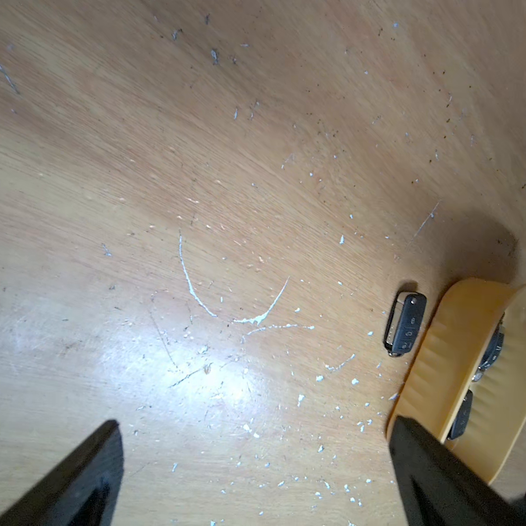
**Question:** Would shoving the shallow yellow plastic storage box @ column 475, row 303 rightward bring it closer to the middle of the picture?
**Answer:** no

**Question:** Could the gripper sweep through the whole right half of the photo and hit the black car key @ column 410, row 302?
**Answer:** yes

